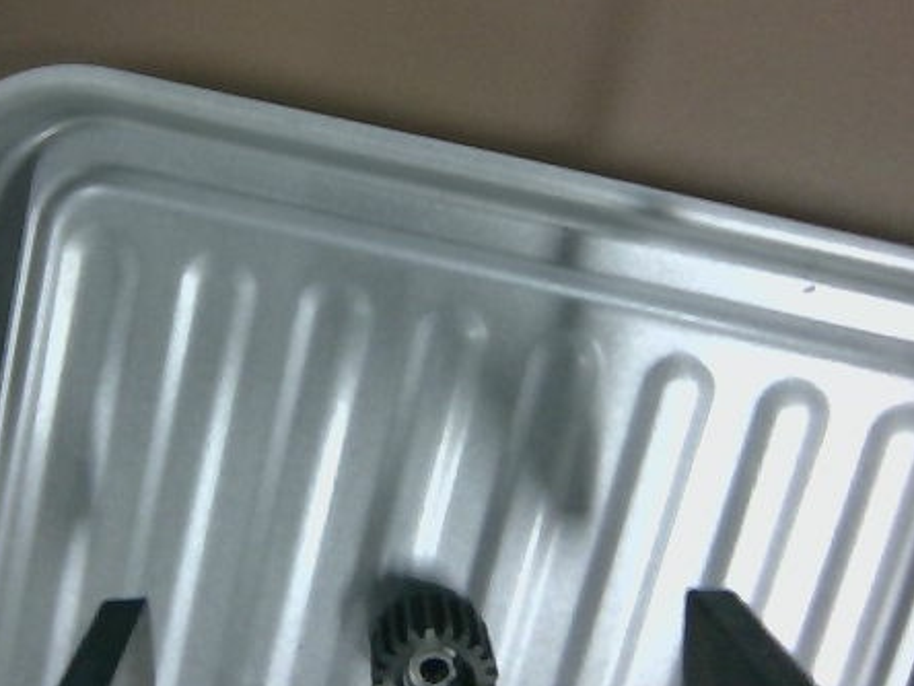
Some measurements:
(1) What's the depth to the small black bearing gear? Measure in inches. Format: JSON
Solution: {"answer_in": 6.5}
(2) what's the forward distance to the ribbed metal tray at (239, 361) from the fingertips along the gripper's pointing direction
Measure in inches. Format: JSON
Solution: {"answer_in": 0.4}
(3) I'm trying to aim at the small black bearing gear — tell me the sideways and up/down shift. Measure in inches. Format: JSON Count left and down as positive.
Solution: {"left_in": -0.1, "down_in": 0.3}
(4) Give me the side offset to the ribbed metal tray, measured from the fingertips. Measure in inches. Format: JSON Use signs: + is left.
Solution: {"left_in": 1.2}
(5) In the hand cam, gripper up or down to aim squarely at the ribbed metal tray? Format: JSON
Solution: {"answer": "up"}
